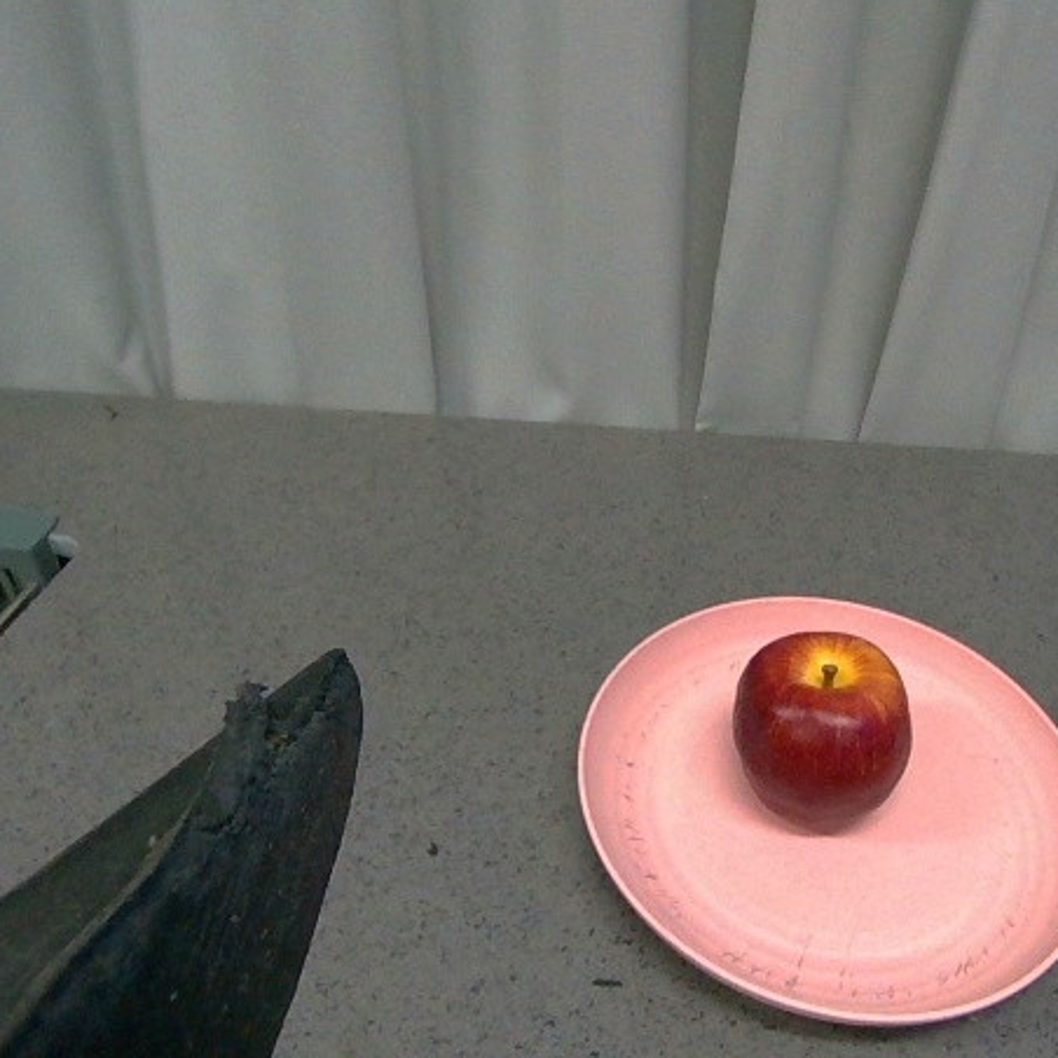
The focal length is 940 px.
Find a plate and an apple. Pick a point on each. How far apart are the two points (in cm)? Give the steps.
Plate: at (918, 916), depth: about 38.3 cm
Apple: at (820, 701), depth: about 38.3 cm
Difference in the image plane: about 9.8 cm
Depth difference = 38.3 - 38.3 = 0.0 cm
Straight-line distance = sqrt(difference in the image plane^2 + depth difference^2) = sqrt(9.8^2 + 0.0^2) = 9.8 cm
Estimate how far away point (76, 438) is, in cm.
66.8
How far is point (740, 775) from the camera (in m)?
0.435
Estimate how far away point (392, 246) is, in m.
0.652
